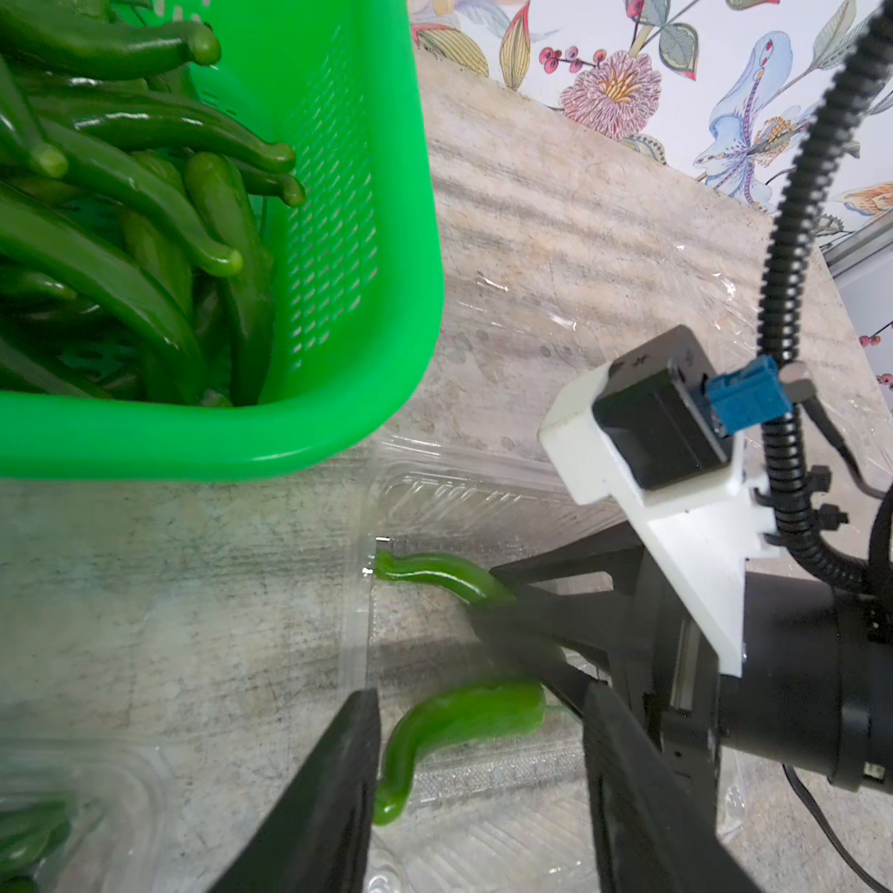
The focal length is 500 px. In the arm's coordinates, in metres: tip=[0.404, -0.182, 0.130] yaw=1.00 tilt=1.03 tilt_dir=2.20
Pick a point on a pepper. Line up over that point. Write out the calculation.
Pepper: at (485, 711)
Going straight down, the gripper lands at: (322, 708)
Error right in the picture ~ 0.053 m
Error up in the picture ~ -0.001 m
Picture right, in the arm's axes = (cos(yaw), sin(yaw)) = (cos(1.00), sin(1.00)) = (0.540, 0.841)
Picture up, in the arm's axes = (-sin(yaw), cos(yaw)) = (-0.841, 0.540)
Move = error right * picture right + error up * picture up = 0.053 * (0.540, 0.841) + (-0.001) * (-0.841, 0.540) = (0.029, 0.044) m
Target = tip + move = (0.404, -0.182) + (0.029, 0.044) = (0.433, -0.138) m
Distance to move = sqrt(0.029**2 + 0.044**2) = 0.053 m
Lined up to begin with (within 0.02 m)? 0.053 >= 0.02, so no
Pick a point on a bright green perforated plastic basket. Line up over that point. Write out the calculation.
Bright green perforated plastic basket: at (316, 79)
Going straight down, the gripper lands at: (322, 708)
Error right in the picture ~ -0.050 m
Error up in the picture ~ 0.241 m
Picture right, in the arm's axes = (cos(yaw), sin(yaw)) = (cos(1.00), sin(1.00)) = (0.540, 0.841)
Picture up, in the arm's axes = (-sin(yaw), cos(yaw)) = (-0.841, 0.540)
Move = error right * picture right + error up * picture up = -0.050 * (0.540, 0.841) + 0.241 * (-0.841, 0.540) = (-0.230, 0.088) m
Target = tip + move = (0.404, -0.182) + (-0.230, 0.088) = (0.174, -0.094) m
Distance to move = sqrt((-0.230)**2 + 0.088**2) = 0.246 m
Lined up to begin with (within 0.02 m)? 0.246 >= 0.02, so no
